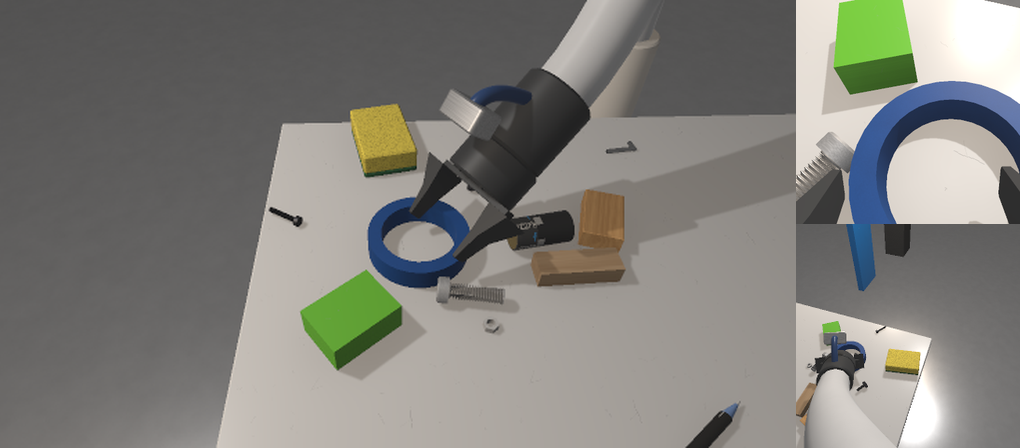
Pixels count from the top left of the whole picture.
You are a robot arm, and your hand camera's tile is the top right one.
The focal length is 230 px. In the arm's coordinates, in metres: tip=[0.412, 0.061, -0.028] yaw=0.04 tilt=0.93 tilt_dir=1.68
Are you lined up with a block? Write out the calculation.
Block: pixel (873, 44)
Spot straight below the gripper: (926, 194)
Offset right in the image ≈ -0.031 m
Offset up in the image ≈ 0.089 m
Image right, in the arm's axes = (cos(yaw), sin(yaw)) = (cos(0.04), sin(0.04)) = (0.999, 0.040)
Image up, in the arm's axes = (-sin(yaw), cos(yaw)) = (-0.040, 0.999)
Move = offset right * image right + offset up * image up = -0.031 * (0.999, 0.040) + 0.089 * (-0.040, 0.999) = (-0.035, 0.088) m
New position = tip + move = (0.412, 0.061) + (-0.035, 0.088) = (0.377, 0.149) m
Length of the move = sqrt((-0.035)^2 + 0.088^2) = 0.095 m
Lined up (within 0.02 m)? 0.095 >= 0.02, so no
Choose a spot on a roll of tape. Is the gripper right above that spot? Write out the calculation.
Roll of tape: pixel (937, 106)
Spot straight below the gripper: (926, 194)
Offset right in the image ≈ 0.009 m
Offset up in the image ≈ 0.046 m
Image right, in the arm's axes = (cos(yaw), sin(yaw)) = (cos(0.04), sin(0.04)) = (0.999, 0.040)
Image up, in the arm's axes = (-sin(yaw), cos(yaw)) = (-0.040, 0.999)
Move = offset right * image right + offset up * image up = 0.009 * (0.999, 0.040) + 0.046 * (-0.040, 0.999) = (0.007, 0.046) m
New position = tip + move = (0.412, 0.061) + (0.007, 0.046) = (0.419, 0.107) m
Length of the move = sqrt(0.007^2 + 0.046^2) = 0.047 m
Lined up (within 0.02 m)? 0.047 >= 0.02, so no
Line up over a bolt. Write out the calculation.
Bolt: pixel (807, 179)
Spot straight below the gripper: (926, 194)
Offset right in the image ≈ -0.062 m
Offset up in the image ≈ 0.005 m
Image right, in the arm's axes = (cos(yaw), sin(yaw)) = (cos(0.04), sin(0.04)) = (0.999, 0.040)
Image up, in the arm's axes = (-sin(yaw), cos(yaw)) = (-0.040, 0.999)
Move = offset right * image right + offset up * image up = -0.062 * (0.999, 0.040) + 0.005 * (-0.040, 0.999) = (-0.062, 0.003) m
New position = tip + move = (0.412, 0.061) + (-0.062, 0.003) = (0.350, 0.064) m
Length of the move = sqrt((-0.062)^2 + 0.003^2) = 0.062 m
Lined up before moving (within 0.02 m)? 0.062 >= 0.02, so no
